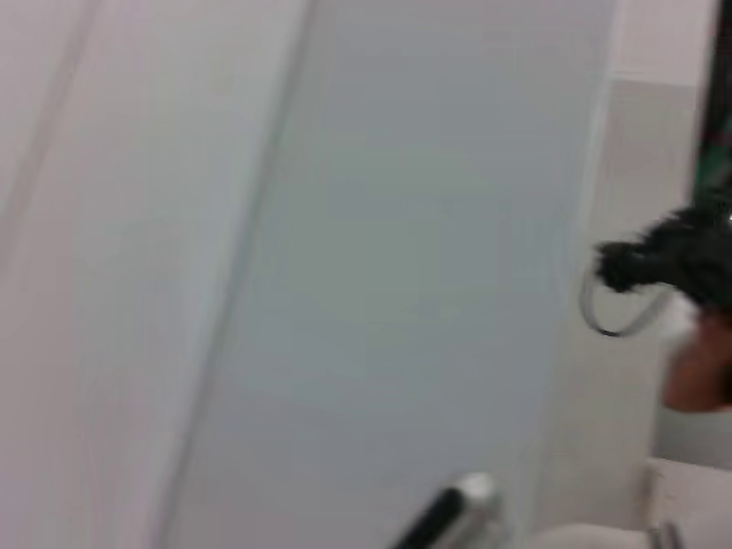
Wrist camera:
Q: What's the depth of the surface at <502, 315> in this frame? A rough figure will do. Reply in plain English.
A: The surface at <502, 315> sits about 757 millimetres away.
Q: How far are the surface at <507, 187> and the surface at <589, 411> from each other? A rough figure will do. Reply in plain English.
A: Estimated: 981 millimetres.
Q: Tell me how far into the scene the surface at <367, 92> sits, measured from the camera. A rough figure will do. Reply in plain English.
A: Roughly 845 millimetres.
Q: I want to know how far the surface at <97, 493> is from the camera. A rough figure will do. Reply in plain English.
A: Its depth is about 623 millimetres.
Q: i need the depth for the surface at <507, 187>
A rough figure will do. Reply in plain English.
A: Looks like 790 millimetres.
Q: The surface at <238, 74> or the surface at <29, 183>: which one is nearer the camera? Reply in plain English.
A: The surface at <29, 183> sits closer.
